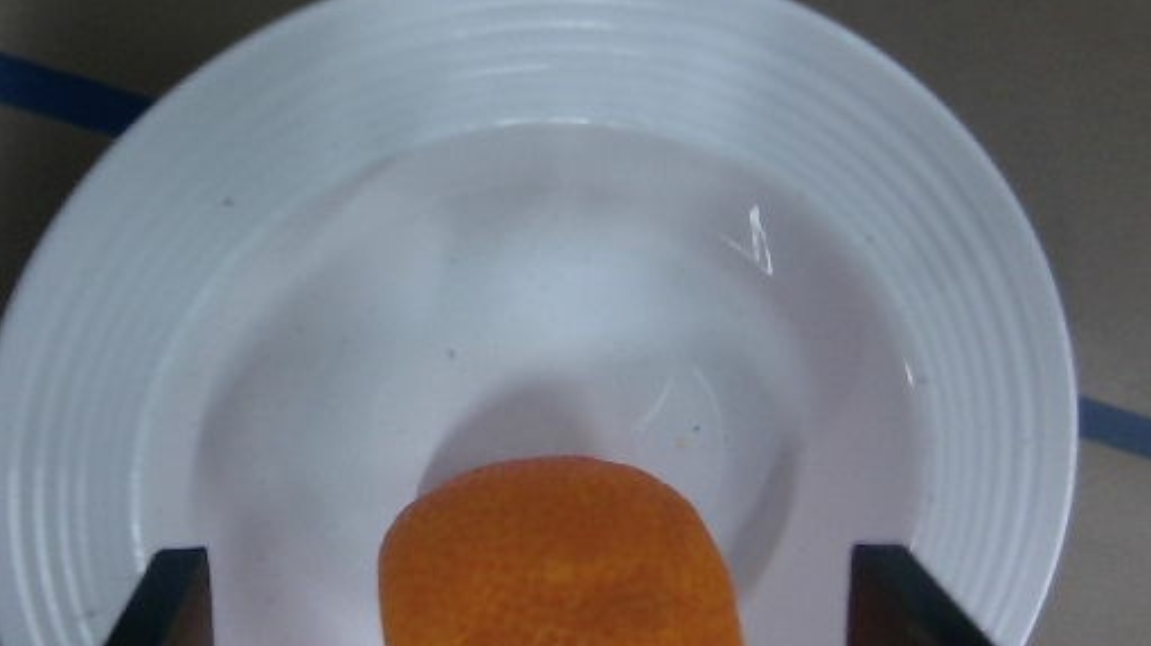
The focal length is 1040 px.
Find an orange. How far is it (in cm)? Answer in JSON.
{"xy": [570, 602], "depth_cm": 17.8}
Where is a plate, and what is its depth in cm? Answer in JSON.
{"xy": [501, 19], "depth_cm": 18.7}
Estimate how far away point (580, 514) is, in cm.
18.6
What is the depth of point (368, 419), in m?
0.23
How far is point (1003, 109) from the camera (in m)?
0.23
